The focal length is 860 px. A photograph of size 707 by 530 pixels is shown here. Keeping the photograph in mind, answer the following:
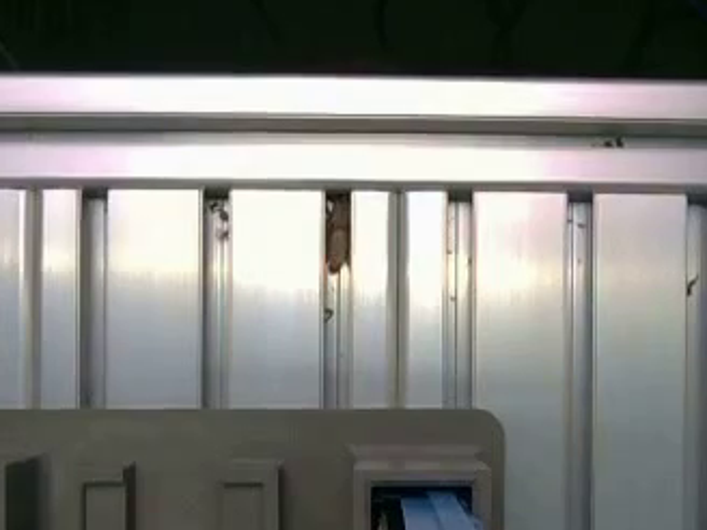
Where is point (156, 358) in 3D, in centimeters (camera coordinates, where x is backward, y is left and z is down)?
(-28.2, 6.4, 3.1)

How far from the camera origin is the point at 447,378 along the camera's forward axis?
279 millimetres

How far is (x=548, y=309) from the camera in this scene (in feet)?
0.92

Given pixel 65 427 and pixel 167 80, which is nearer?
pixel 65 427

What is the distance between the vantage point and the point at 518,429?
0.28 meters

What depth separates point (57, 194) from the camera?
0.29 m

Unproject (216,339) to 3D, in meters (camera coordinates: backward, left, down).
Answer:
(-0.286, 0.045, 0.025)

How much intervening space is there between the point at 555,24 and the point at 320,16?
31.1cm

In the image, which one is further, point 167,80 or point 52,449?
point 167,80

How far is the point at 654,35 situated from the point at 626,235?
97.2 cm

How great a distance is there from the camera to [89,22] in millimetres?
1190

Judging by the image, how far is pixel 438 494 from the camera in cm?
21.6

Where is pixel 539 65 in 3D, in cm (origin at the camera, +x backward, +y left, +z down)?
(-115.9, -24.8, -26.2)

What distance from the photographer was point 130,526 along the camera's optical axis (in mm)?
263

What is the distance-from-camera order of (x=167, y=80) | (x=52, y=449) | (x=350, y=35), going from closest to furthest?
(x=52, y=449)
(x=167, y=80)
(x=350, y=35)

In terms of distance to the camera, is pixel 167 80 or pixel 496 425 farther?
pixel 167 80

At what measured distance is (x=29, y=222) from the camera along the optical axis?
11.43 inches

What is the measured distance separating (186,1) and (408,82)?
0.97 m

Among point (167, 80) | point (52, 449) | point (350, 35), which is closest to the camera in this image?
point (52, 449)

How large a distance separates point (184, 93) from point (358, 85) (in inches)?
2.25

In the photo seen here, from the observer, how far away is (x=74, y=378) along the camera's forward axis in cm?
28.2

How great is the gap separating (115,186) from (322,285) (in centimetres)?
7.6

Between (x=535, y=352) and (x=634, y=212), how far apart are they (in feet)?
0.19
